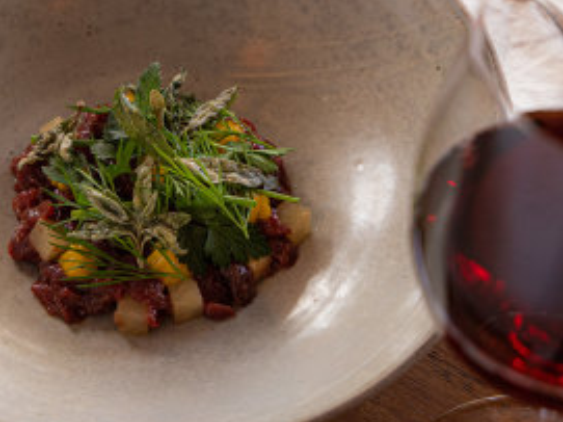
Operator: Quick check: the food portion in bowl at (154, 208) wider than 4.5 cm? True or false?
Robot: True
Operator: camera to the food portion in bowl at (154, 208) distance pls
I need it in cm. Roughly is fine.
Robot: 66
